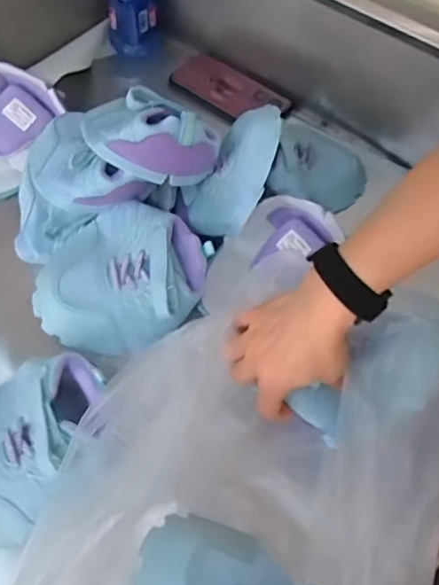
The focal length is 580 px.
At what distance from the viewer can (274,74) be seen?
0.78m

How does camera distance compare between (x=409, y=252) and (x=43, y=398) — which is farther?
(x=43, y=398)

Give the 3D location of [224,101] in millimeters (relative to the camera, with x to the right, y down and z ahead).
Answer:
(7, -260, 763)

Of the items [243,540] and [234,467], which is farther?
[234,467]

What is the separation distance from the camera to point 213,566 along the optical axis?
15.55 inches

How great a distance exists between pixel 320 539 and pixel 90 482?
0.641 feet

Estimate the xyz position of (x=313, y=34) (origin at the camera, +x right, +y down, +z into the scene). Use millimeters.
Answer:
(118, -324, 689)

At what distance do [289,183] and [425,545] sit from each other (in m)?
0.37

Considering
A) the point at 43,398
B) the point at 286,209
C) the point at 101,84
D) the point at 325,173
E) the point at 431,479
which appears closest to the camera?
the point at 431,479

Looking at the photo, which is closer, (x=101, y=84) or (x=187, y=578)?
(x=187, y=578)

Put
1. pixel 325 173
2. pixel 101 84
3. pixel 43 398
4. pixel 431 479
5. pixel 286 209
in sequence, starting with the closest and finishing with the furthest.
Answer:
pixel 431 479
pixel 43 398
pixel 286 209
pixel 325 173
pixel 101 84

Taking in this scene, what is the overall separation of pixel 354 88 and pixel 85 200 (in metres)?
0.37

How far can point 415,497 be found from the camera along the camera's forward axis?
1.449ft

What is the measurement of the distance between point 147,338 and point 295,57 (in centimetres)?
42.9

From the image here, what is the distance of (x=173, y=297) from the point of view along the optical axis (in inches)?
22.08

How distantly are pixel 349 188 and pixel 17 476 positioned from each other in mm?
465

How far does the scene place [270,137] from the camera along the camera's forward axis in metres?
0.59

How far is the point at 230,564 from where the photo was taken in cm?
40.6

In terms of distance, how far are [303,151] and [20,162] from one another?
344 millimetres

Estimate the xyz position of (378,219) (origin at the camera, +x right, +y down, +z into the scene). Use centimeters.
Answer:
(10.9, -5.0, 39.1)

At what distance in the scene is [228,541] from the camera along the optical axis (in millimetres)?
432

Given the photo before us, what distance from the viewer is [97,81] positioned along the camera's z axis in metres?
0.82

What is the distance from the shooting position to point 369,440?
460 millimetres
